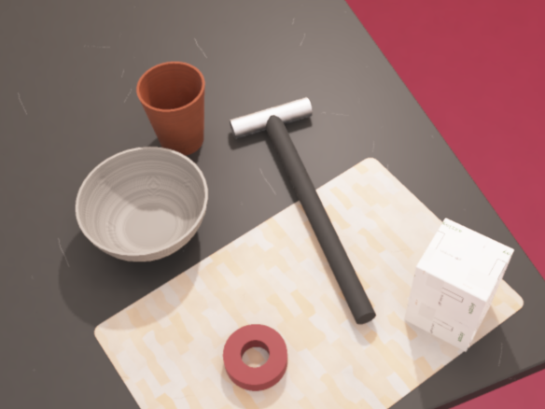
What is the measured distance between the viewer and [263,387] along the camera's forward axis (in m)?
0.809

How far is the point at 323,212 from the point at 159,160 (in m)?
0.218

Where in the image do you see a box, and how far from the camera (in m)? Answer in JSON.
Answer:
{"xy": [456, 283], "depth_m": 0.745}

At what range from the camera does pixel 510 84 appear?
2215 mm

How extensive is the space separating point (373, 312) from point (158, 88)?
1.330 feet

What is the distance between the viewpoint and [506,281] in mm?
879

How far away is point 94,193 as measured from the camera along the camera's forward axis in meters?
0.926

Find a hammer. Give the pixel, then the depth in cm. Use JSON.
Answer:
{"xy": [308, 197], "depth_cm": 92.7}

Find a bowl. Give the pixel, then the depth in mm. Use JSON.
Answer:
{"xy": [142, 204], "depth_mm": 958}

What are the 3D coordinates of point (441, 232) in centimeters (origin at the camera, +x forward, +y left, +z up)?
(77.9, -17.5, -2.9)

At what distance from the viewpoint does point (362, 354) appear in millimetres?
833

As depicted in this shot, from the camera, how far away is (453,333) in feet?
2.677

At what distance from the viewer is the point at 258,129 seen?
3.309ft

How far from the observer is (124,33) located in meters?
1.152

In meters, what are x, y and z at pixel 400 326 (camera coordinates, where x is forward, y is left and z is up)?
(0.851, -0.145, -0.137)

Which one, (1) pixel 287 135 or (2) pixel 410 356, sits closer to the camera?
(2) pixel 410 356

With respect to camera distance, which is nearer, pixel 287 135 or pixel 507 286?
pixel 507 286

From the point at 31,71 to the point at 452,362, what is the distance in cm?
72.9

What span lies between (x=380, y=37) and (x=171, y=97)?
147.9 centimetres
